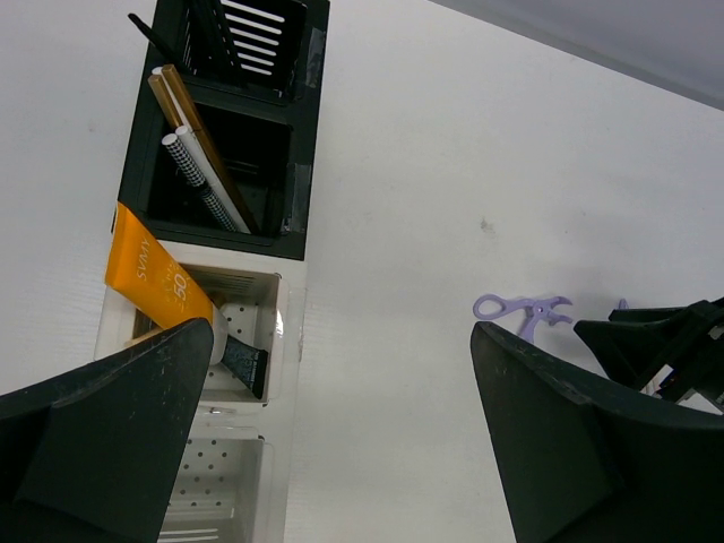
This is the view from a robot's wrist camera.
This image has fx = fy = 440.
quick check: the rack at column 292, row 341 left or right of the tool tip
left
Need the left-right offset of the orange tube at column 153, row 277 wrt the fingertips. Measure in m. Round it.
0.09 metres to the left
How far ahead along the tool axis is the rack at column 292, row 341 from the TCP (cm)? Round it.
approx. 5 centimetres
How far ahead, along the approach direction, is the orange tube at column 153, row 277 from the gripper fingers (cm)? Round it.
approx. 5 centimetres
